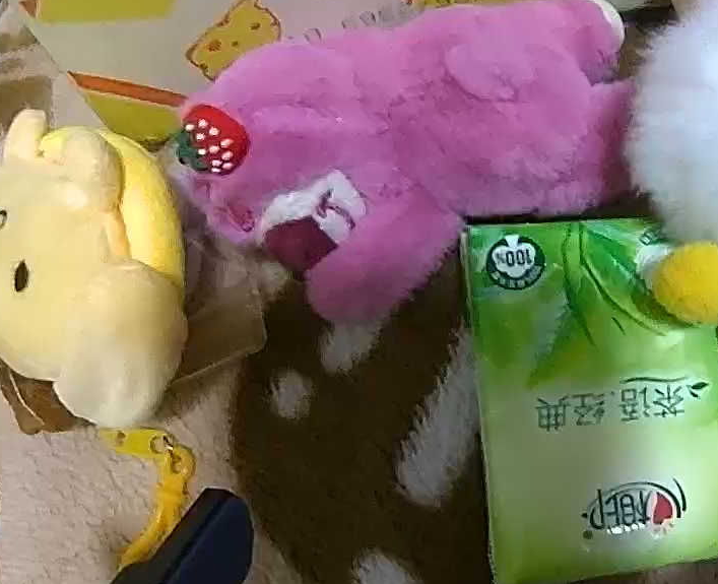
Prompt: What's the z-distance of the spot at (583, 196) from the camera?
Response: about 13.0 cm

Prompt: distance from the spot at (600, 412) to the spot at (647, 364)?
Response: about 1.3 cm

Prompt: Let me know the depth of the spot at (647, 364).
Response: about 10.9 cm

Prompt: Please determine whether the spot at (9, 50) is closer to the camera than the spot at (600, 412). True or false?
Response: false

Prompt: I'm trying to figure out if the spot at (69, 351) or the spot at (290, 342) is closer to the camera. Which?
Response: the spot at (69, 351)

